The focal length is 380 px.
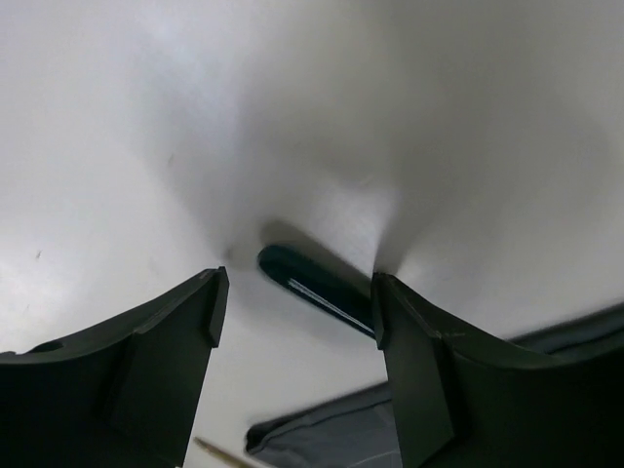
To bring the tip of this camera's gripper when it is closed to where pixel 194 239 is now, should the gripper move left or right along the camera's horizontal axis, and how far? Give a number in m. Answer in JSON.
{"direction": "left", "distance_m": 0.040}

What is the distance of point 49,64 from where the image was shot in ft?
0.374

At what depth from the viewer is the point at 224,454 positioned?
0.290 meters

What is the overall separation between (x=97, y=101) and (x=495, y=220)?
133 millimetres

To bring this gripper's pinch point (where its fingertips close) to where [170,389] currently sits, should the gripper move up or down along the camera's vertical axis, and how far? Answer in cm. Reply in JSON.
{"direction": "down", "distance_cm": 2.4}

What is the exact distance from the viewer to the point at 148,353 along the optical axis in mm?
88

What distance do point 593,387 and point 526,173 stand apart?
0.089 meters

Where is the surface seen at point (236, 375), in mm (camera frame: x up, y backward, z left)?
(-77, -213, 42)

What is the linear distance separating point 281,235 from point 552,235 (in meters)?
0.092

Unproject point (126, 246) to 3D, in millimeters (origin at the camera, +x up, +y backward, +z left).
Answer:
(-4, -159, 78)

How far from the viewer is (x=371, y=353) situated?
0.181m

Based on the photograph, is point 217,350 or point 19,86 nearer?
point 19,86

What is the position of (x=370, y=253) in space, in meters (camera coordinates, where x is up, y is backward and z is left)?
(-0.006, -0.142, -0.021)

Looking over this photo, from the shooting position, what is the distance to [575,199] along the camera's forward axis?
0.380ft

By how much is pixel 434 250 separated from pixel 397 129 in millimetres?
48

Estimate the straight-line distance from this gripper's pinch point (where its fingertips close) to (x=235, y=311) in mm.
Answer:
43

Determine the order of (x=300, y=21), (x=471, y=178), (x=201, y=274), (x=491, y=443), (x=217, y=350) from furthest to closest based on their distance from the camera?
(x=217, y=350) → (x=201, y=274) → (x=471, y=178) → (x=300, y=21) → (x=491, y=443)

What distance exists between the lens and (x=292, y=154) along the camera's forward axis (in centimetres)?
12.1

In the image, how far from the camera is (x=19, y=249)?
0.171 m

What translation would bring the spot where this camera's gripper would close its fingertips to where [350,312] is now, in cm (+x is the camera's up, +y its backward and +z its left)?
(-1.3, -0.1, -2.1)

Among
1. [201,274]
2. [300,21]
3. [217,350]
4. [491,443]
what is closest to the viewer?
[491,443]

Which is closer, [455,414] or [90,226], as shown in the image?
[455,414]

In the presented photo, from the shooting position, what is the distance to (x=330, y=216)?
0.440ft

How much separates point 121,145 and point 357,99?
0.263 ft

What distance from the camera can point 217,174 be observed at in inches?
5.10
